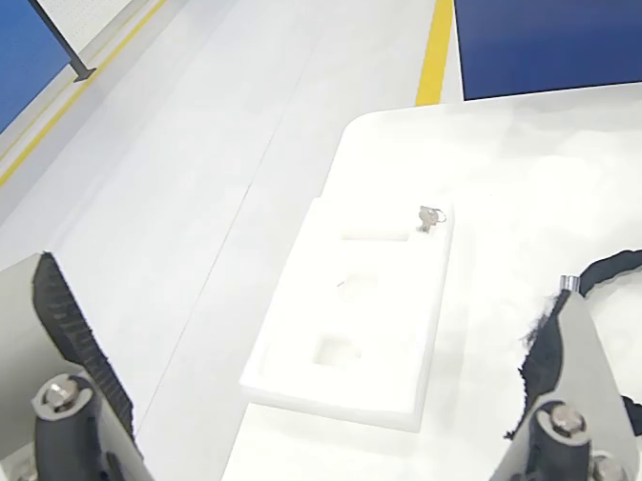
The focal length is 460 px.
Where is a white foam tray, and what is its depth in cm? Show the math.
Position in the image: (349, 326)
Edge pixels: (276, 288), (438, 317)
Span in pixels = sqrt((438 - 276)^2 + (317 - 288)^2) = 165 px
Actual span: about 20.5 cm
Distance = focal length * actual span / span in pixels = 460 * 20.5 / 165 = 57.2 cm
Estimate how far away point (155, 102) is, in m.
2.598
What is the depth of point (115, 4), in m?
3.513
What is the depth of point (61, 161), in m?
2.526
